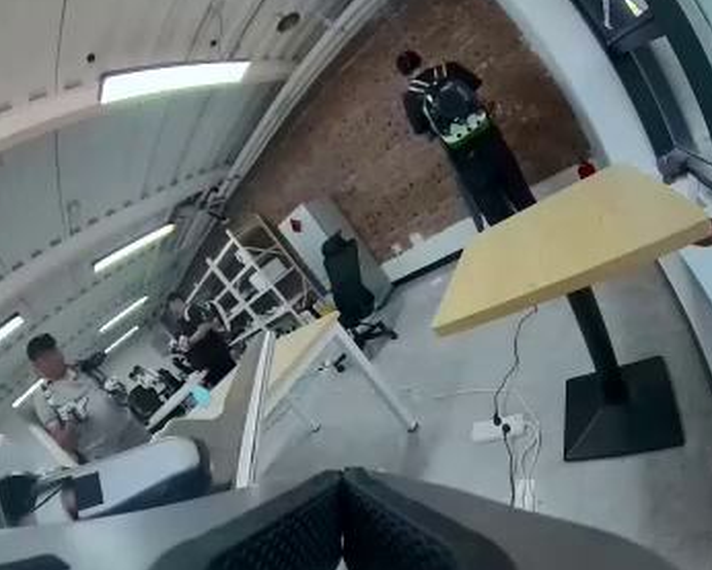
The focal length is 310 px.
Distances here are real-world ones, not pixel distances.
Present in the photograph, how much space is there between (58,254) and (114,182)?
1.008 m

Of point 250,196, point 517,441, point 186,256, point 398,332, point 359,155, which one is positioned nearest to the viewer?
point 517,441

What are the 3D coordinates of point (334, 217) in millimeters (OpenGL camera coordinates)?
(-257, 820, -3729)

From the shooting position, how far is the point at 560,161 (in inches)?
98.50

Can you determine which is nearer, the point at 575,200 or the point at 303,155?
the point at 575,200

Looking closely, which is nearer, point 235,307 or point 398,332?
point 398,332

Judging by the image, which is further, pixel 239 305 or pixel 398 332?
pixel 239 305

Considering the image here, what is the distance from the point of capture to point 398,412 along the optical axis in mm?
1501

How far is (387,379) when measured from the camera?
215.3 cm

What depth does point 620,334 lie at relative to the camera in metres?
1.163

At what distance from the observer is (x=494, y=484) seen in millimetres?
967

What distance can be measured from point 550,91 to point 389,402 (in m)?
2.829

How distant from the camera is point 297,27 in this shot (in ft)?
8.653

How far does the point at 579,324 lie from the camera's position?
822 millimetres

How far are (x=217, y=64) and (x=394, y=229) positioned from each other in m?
2.477

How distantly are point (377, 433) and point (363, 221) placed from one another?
2717 millimetres

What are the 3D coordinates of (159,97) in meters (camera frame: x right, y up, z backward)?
(-1.668, 1.659, -2.238)

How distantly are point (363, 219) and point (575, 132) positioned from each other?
2.426 m

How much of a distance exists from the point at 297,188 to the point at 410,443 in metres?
3.492

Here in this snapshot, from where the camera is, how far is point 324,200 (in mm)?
3723

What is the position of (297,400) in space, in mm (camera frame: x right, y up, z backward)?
(-560, -1099, -2815)

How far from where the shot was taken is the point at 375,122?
10.360 ft

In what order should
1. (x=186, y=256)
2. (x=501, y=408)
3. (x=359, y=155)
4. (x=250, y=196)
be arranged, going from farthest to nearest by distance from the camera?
(x=186, y=256) → (x=250, y=196) → (x=359, y=155) → (x=501, y=408)
